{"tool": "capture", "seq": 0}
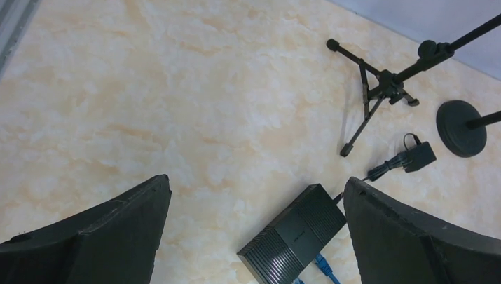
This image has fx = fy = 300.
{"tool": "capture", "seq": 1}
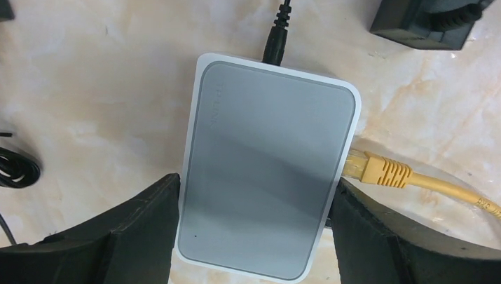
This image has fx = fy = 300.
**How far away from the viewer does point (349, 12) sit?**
approximately 0.136 m

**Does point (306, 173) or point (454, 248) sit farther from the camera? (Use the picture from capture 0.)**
point (306, 173)

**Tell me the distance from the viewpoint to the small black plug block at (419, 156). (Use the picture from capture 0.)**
approximately 0.474 m

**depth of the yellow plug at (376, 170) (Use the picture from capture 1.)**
approximately 0.137 m

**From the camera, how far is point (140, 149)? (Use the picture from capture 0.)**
approximately 0.367 m

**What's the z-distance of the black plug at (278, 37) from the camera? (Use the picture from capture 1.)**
approximately 0.127 m

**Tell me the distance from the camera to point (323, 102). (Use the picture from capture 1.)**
approximately 0.123 m

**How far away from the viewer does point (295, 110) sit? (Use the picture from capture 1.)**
approximately 0.125 m

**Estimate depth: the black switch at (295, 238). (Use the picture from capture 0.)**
approximately 0.372 m

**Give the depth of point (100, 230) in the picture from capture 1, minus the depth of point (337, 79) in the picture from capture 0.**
-0.413 m

